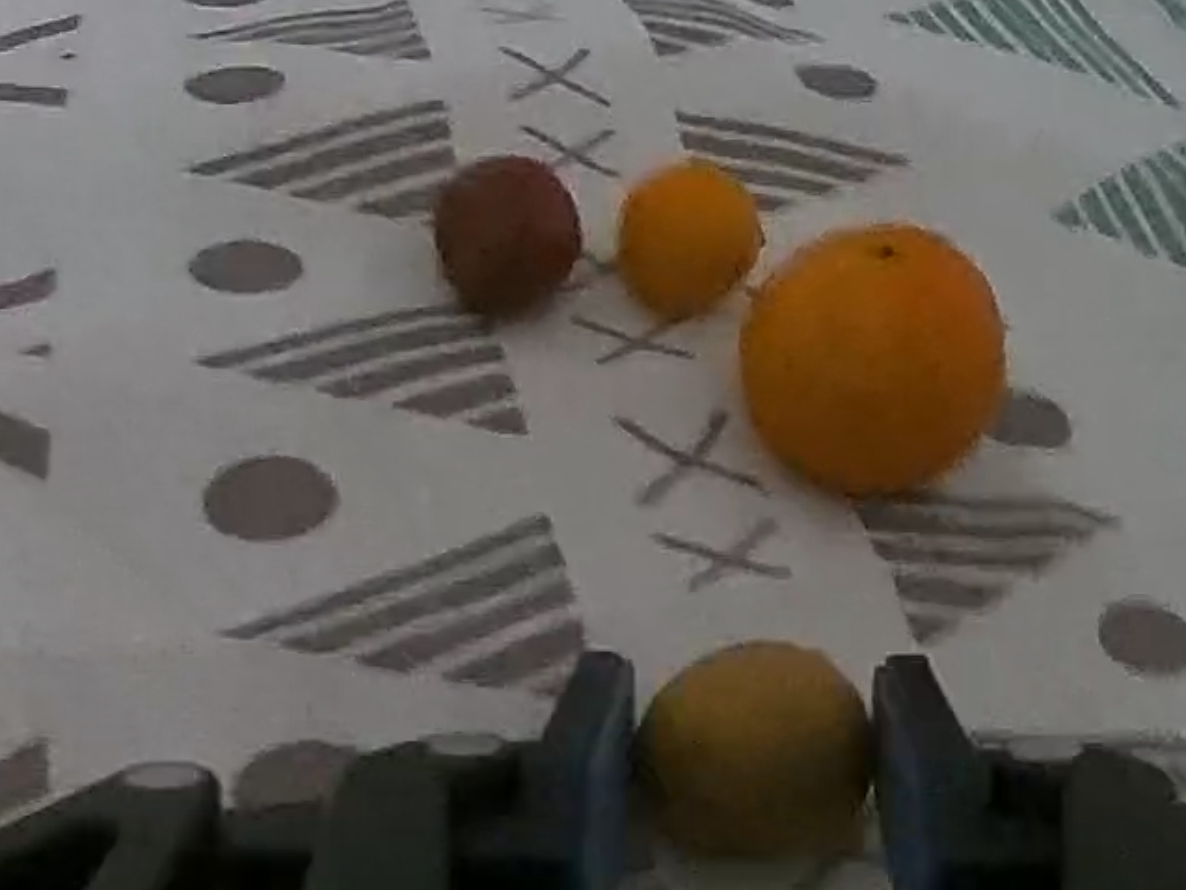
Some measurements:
Q1. If the camera were level and pointing due north, would the yellow fruit @ <872, 349> be toward the east or west?
A1. east

Q2. Is a small rightward camera yaw a good way to centre the yellow fruit @ <872, 349>?
A2. yes

